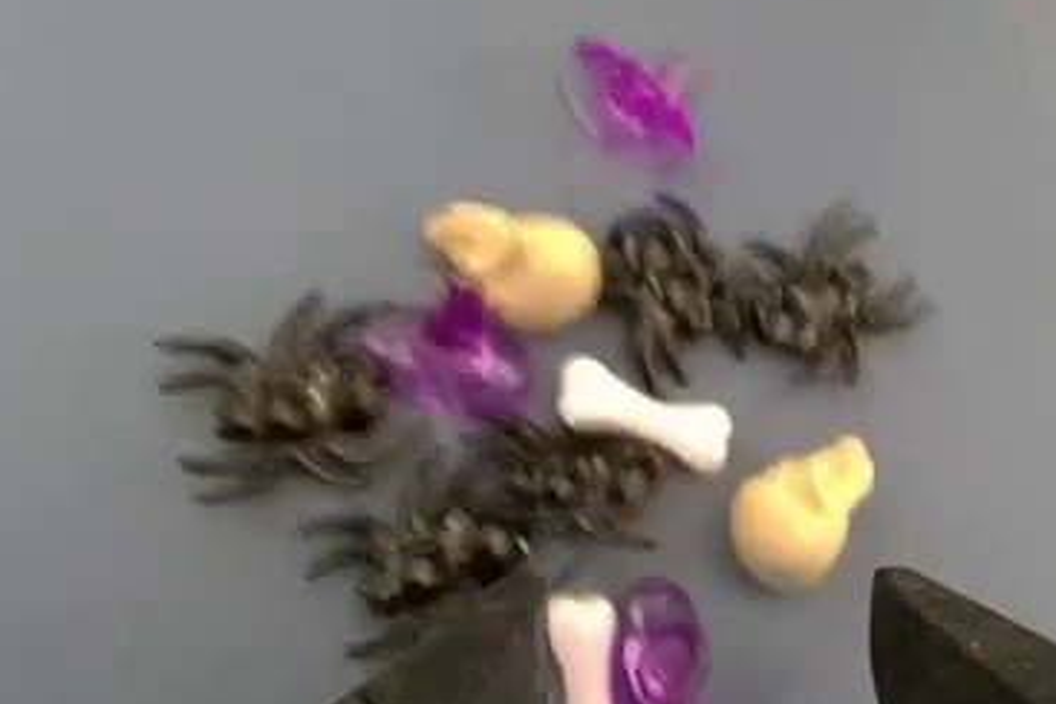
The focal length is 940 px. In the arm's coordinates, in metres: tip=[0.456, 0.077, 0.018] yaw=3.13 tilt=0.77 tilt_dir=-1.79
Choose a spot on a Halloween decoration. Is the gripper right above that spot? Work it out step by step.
Halloween decoration: at (797, 500)
Where the gripper would land: (679, 655)
Gap right in the picture: about 0.014 m
Gap up in the picture: about 0.020 m
Picture right, in the arm's axes = (cos(yaw), sin(yaw)) = (cos(3.13), sin(3.13)) = (-1.000, 0.012)
Picture up, in the arm's axes = (-sin(yaw), cos(yaw)) = (-0.012, -1.000)
Move = gap right * picture right + gap up * picture up = 0.014 * (-1.000, 0.012) + 0.020 * (-0.012, -1.000) = (-0.014, -0.020) m
Goal = tip + move = (0.456, 0.077) + (-0.014, -0.020) = (0.442, 0.057) m
Distance to move = sqrt((-0.014)^2 + (-0.020)^2) = 0.024 m
Lined up (within 0.02 m)? 0.024 >= 0.02, so no
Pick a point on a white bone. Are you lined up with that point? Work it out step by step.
White bone: at (604, 405)
Where the gripper would land: (679, 655)
Gap right in the picture: about -0.011 m
Gap up in the picture: about 0.033 m
Picture right, in the arm's axes = (cos(yaw), sin(yaw)) = (cos(3.13), sin(3.13)) = (-1.000, 0.012)
Picture up, in the arm's axes = (-sin(yaw), cos(yaw)) = (-0.012, -1.000)
Move = gap right * picture right + gap up * picture up = -0.011 * (-1.000, 0.012) + 0.033 * (-0.012, -1.000) = (0.011, -0.033) m
Goal = tip + move = (0.456, 0.077) + (0.011, -0.033) = (0.467, 0.044) m
Distance to move = sqrt(0.011^2 + (-0.033)^2) = 0.035 m
Lined up (within 0.02 m)? 0.035 >= 0.02, so no
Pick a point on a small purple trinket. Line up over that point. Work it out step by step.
Small purple trinket: at (662, 647)
Where the gripper would land: (679, 655)
Gap right in the picture: about -0.002 m
Gap up in the picture: about 0.001 m
Picture right, in the arm's axes = (cos(yaw), sin(yaw)) = (cos(3.13), sin(3.13)) = (-1.000, 0.012)
Picture up, in the arm's axes = (-sin(yaw), cos(yaw)) = (-0.012, -1.000)
Move = gap right * picture right + gap up * picture up = -0.002 * (-1.000, 0.012) + 0.001 * (-0.012, -1.000) = (0.002, -0.001) m
Goal = tip + move = (0.456, 0.077) + (0.002, -0.001) = (0.458, 0.076) m
Distance to move = sqrt(0.002^2 + (-0.001)^2) = 0.002 m
Lined up to begin with (within 0.02 m)? 0.002 < 0.02, so yes
